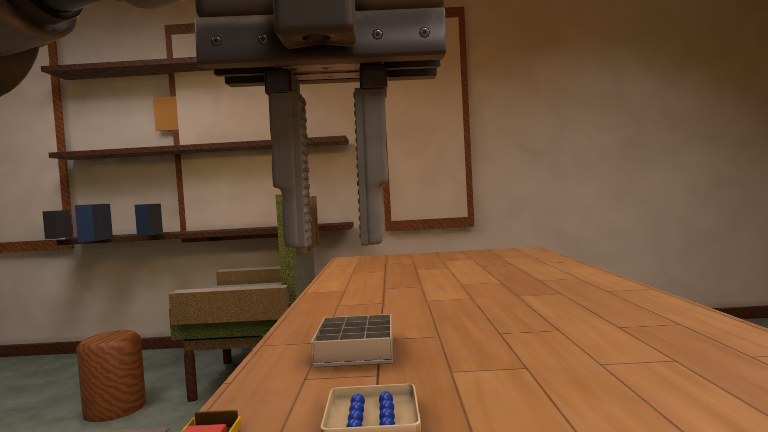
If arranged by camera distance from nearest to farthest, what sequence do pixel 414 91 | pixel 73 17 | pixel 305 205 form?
pixel 305 205
pixel 73 17
pixel 414 91

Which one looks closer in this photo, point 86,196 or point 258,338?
point 258,338

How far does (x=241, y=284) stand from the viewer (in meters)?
3.346

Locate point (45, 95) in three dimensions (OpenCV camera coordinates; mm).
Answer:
(-2651, -944, 3673)

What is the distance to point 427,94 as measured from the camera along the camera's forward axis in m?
3.636

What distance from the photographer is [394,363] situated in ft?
2.665

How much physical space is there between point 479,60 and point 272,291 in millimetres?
2389

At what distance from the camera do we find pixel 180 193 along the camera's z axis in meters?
3.704

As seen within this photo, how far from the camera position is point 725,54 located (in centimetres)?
365.5

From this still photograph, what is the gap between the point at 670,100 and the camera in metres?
3.678

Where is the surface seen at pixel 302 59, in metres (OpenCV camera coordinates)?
(-0.036, -0.069, 0.208)

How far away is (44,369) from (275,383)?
365.7 centimetres

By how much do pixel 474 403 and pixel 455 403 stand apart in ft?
0.085

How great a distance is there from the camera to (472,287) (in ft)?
4.580

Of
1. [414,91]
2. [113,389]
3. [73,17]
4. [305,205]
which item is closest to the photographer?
[305,205]

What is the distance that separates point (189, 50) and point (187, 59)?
28.3 cm

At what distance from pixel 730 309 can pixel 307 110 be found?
145.51 inches

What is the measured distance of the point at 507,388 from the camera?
2.253 feet

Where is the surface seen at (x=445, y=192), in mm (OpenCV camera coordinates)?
(481, -184, 3672)

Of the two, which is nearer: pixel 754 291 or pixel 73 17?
pixel 73 17

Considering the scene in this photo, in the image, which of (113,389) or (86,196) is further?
(86,196)

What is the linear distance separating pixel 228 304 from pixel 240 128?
5.226ft

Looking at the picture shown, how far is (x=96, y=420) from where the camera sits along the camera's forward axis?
2.547 meters
